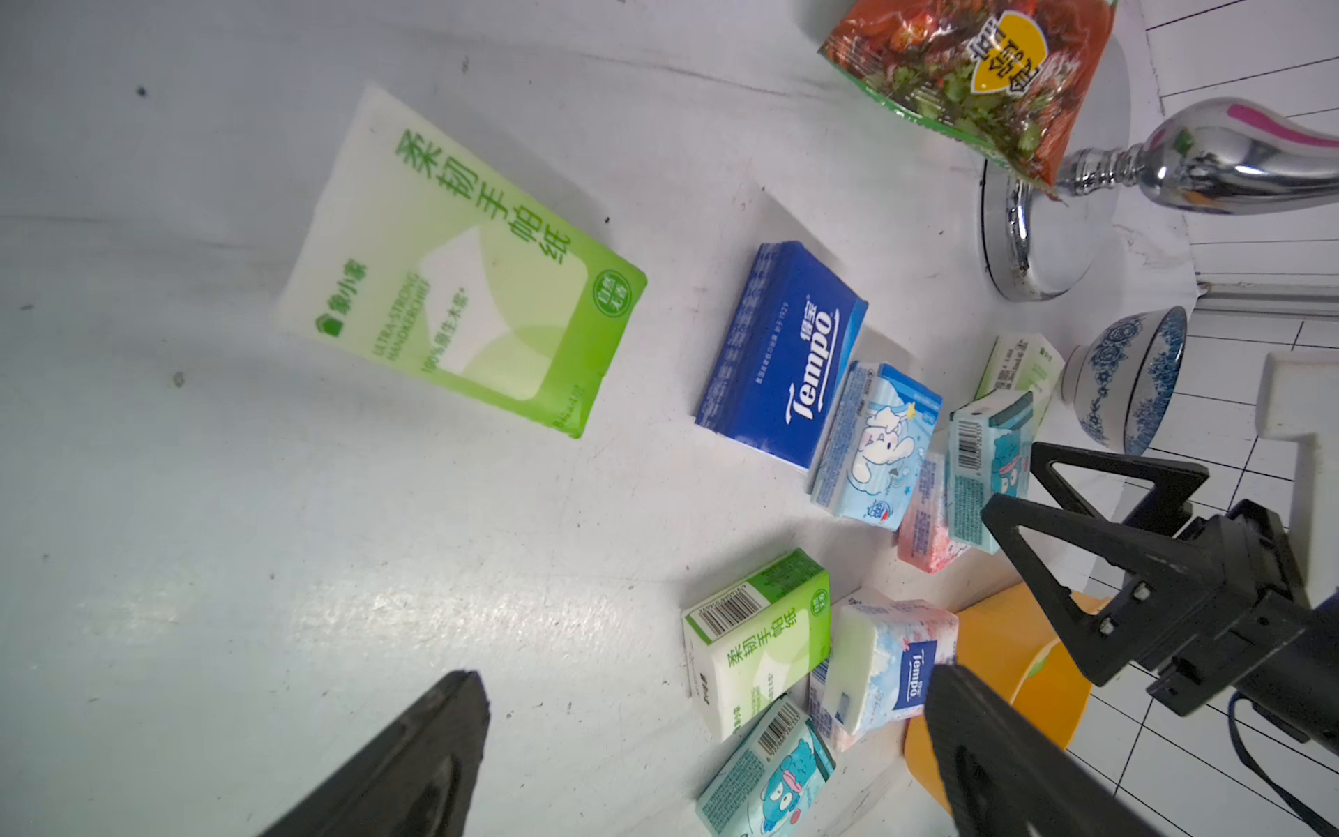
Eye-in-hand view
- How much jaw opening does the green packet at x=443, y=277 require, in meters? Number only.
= 0.050
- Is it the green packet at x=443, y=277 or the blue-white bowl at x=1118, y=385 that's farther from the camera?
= blue-white bowl
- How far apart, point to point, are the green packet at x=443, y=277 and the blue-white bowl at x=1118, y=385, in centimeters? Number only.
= 45.1
